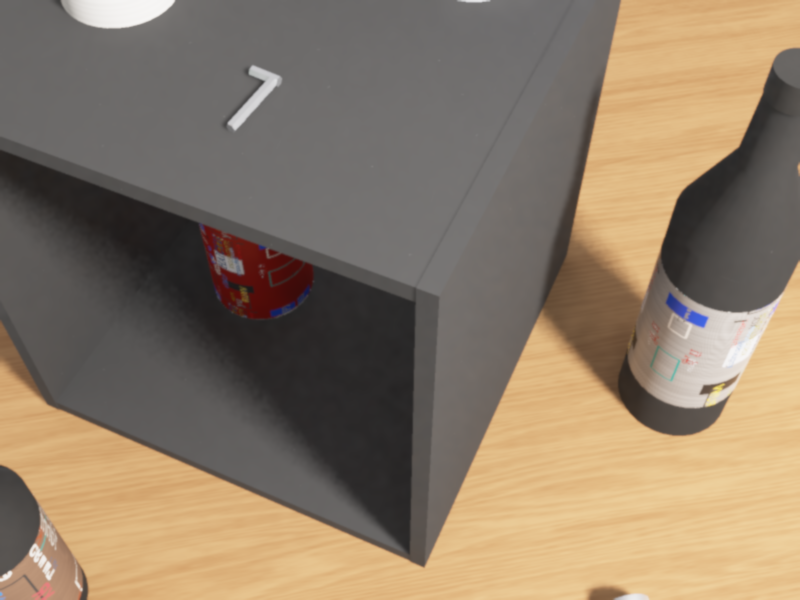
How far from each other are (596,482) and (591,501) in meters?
0.015

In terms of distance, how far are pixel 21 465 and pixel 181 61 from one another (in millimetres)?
341

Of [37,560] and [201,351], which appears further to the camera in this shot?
[201,351]

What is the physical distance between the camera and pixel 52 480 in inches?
27.74

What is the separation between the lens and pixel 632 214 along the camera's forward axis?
0.840 m

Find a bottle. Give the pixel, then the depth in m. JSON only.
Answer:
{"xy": [720, 270], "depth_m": 0.576}

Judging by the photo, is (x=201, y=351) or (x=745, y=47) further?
(x=745, y=47)

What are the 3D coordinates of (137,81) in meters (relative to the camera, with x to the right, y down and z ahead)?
(-0.125, -0.104, 0.499)

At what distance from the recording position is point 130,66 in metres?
0.505

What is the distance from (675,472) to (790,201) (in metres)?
0.230

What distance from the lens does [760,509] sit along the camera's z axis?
27.28 inches

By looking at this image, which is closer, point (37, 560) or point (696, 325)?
point (37, 560)

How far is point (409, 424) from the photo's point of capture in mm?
718

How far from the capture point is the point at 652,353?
0.670 m

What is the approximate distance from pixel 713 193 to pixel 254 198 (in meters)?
0.258

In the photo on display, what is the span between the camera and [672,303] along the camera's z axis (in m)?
0.623

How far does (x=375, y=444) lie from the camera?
2.326ft

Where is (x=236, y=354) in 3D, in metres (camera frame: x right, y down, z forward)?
(-0.117, 0.039, 0.751)
